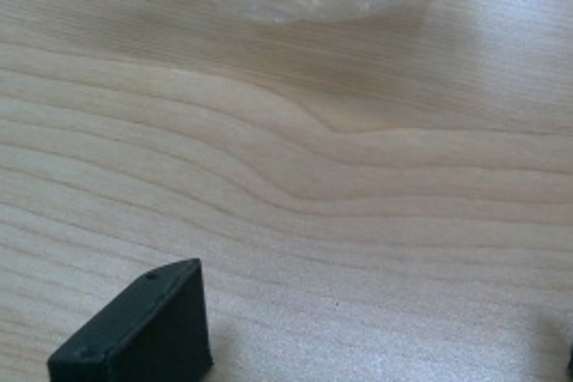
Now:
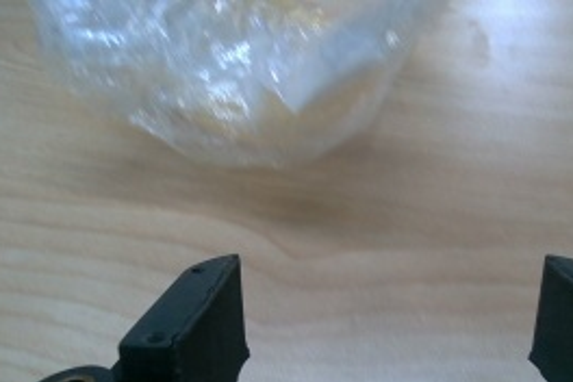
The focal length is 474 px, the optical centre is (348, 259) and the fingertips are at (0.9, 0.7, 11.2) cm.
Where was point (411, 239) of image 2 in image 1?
[467, 121]
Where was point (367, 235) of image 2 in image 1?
[418, 113]
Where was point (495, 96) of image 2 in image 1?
out of view
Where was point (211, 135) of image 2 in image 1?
out of view
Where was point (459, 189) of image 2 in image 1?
[522, 73]
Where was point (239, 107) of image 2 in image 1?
out of view
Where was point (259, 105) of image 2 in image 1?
out of view
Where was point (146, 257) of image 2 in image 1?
[160, 116]
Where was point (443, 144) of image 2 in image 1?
[505, 23]
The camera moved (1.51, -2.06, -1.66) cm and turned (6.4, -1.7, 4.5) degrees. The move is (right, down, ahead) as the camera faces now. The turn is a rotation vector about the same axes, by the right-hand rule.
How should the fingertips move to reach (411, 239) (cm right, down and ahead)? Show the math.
In image 1: (467, 121)
Lens distortion: small
With the camera's turn undone = (467, 121) rotated by (-6.4, 1.7, -4.5) degrees = (470, 167)
Shift in y = 167 - 239 = -72 px
Pixels from centre = 167 - 259 = -92 px
Depth = (focal length * move down - pixels from centre * move ahead) / shift = (474 * (-2.06) - (-92) * (-1.66)) / (-72) = (-976.44 - 152.72) / (-72) = -1129.16 / (-72) = 15.7 cm
Right of the camera = (x - centre x) * depth / focal length = (411 - 348) * 15.7 / 474 = 2.1 cm
Down from the camera = (y - centre y) * depth / focal length = (239 - 259) * 15.7 / 474 = -0.7 cm
From the fingertips = (right, down, depth) - fingertips = (2.1, -0.7, 15.7) - (0.9, 0.7, 11.2) = (1.2, -1.4, 4.5) cm
Between the fingers? no
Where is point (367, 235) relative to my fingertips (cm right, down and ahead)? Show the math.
In image 1: (418, 113)
Lens distortion: small
With the camera's turn undone = (418, 113) rotated by (-6.4, 1.7, -4.5) degrees = (421, 163)
Shift in y = 163 - 235 = -72 px
Pixels from centre = 163 - 259 = -96 px
Depth = (focal length * move down - pixels from centre * move ahead) / shift = (474 * (-2.06) - (-96) * (-1.66)) / (-72) = (-976.44 - 159.36) / (-72) = -1135.8 / (-72) = 15.8 cm
Right of the camera = (x - centre x) * depth / focal length = (367 - 348) * 15.8 / 474 = 0.6 cm
Down from the camera = (y - centre y) * depth / focal length = (235 - 259) * 15.8 / 474 = -0.8 cm
From the fingertips = (right, down, depth) - fingertips = (0.6, -0.8, 15.8) - (0.9, 0.7, 11.2) = (-0.3, -1.5, 4.6) cm
Between the fingers? no
